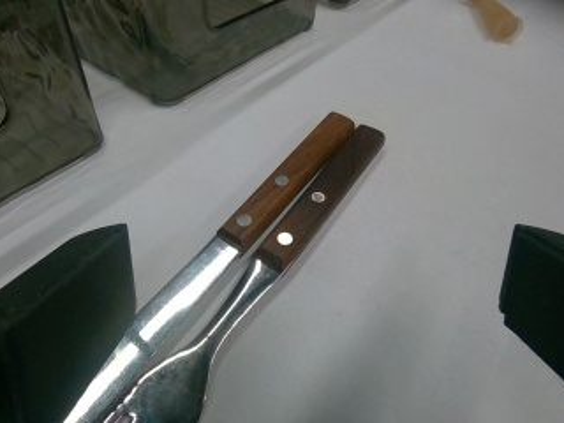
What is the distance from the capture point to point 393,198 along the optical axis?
0.18 meters

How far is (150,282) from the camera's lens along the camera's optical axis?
0.14 meters

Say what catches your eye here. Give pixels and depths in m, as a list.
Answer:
- fork (323, 198): 0.162 m
- knife (288, 175): 0.167 m

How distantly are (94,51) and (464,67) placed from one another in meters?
0.24

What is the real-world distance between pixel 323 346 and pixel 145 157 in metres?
0.12

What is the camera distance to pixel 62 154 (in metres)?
0.17

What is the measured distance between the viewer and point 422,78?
25.5cm

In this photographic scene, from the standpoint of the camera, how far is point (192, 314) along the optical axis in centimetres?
13.2

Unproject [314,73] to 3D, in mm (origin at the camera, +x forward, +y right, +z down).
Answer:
(246, 21, -89)

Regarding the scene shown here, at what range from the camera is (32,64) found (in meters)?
0.14

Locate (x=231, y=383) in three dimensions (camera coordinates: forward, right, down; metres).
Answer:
(0.119, -0.016, 0.054)

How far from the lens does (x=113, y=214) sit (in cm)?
15.8

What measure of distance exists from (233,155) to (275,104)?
5.0 centimetres

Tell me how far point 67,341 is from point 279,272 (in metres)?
0.09

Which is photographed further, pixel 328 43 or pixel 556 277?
pixel 328 43

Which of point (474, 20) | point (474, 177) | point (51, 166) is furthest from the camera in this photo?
point (474, 20)

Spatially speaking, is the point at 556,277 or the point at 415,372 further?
the point at 415,372

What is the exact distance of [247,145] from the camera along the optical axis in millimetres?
194
